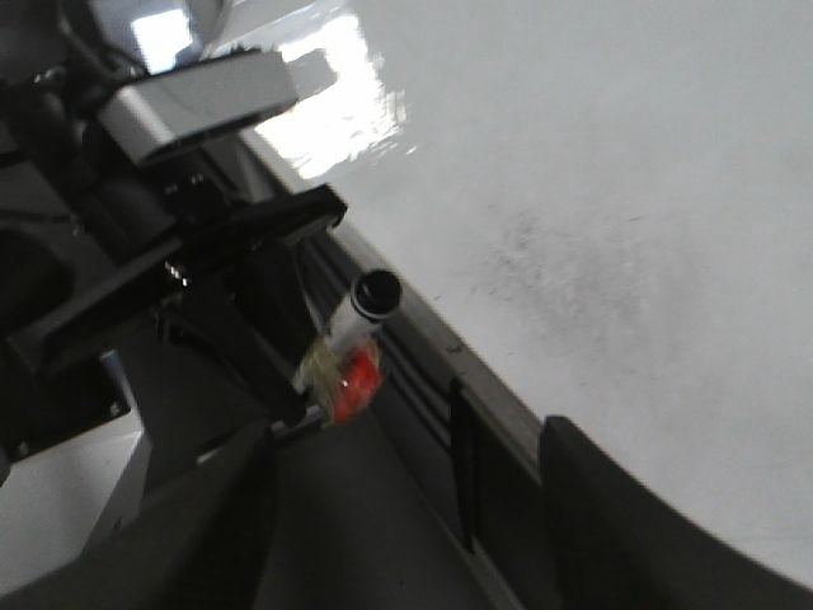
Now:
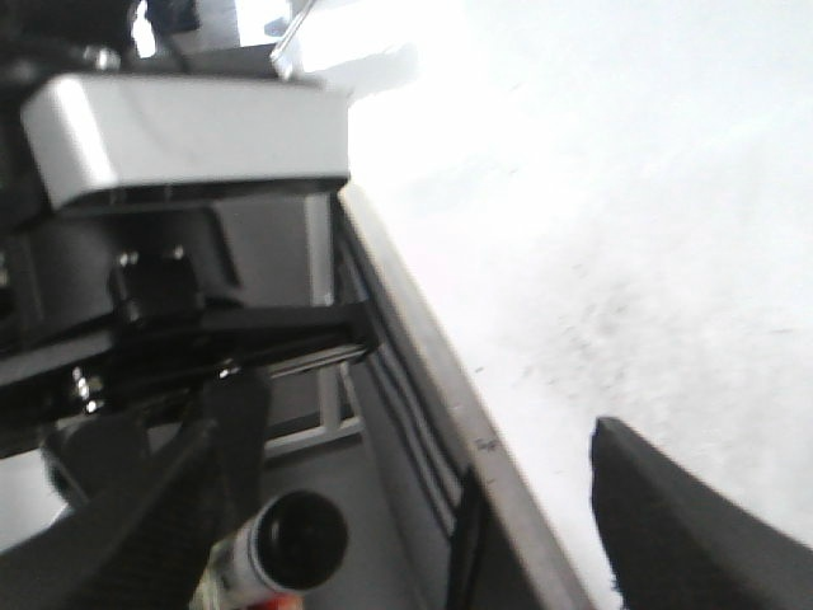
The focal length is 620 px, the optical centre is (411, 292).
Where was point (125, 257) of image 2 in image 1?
moved
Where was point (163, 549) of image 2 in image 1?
on the gripper
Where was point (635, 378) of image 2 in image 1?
[548, 274]
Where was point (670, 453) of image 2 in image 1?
[578, 320]
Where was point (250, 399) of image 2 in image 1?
moved
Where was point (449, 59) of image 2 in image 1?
[364, 53]
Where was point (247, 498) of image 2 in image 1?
moved
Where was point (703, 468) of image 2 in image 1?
[600, 324]
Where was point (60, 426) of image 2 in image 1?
moved
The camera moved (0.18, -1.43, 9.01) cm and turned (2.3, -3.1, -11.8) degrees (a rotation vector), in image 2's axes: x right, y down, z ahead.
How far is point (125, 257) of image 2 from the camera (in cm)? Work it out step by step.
In image 1: it moved, so can't triangulate
Estimated depth ~ 17.5 cm
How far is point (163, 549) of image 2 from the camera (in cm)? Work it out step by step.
In image 1: it moves with the camera, so can't triangulate
Estimated depth ~ 8.6 cm
